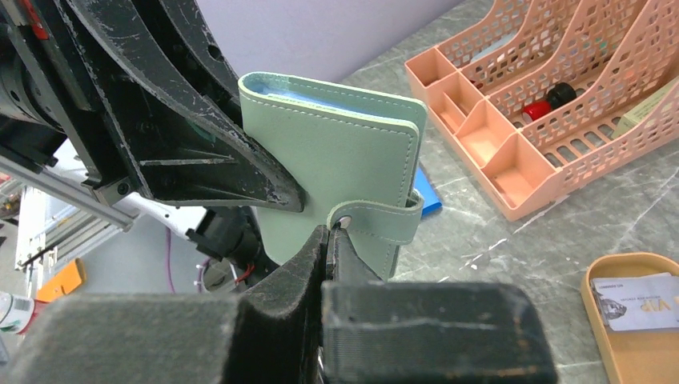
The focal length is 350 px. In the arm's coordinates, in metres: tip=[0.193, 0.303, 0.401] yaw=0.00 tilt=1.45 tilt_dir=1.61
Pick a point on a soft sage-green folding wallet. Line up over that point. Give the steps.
Soft sage-green folding wallet: pixel (340, 132)
Where the gripper would land: (433, 355)
Offset right in the picture ≈ 0.015 m, after correcting for the viewing angle (in raw pixels, the point is left of the landing spot)
Offset up in the picture ≈ 0.024 m
Picture right, in the arm's axes = (cos(yaw), sin(yaw)) = (cos(0.00), sin(0.00)) = (1.000, 0.000)
Picture up, in the arm's axes = (-sin(yaw), cos(yaw)) = (0.000, 1.000)
Move = offset right * picture right + offset up * picture up = 0.015 * (1.000, 0.000) + 0.024 * (0.000, 1.000) = (0.015, 0.024) m
Target = tip + move = (0.193, 0.303) + (0.015, 0.024) = (0.208, 0.327) m
Length of the move = sqrt(0.015^2 + 0.024^2) = 0.028 m
Lined up before moving (within 0.02 m)? 0.028 >= 0.02, so no
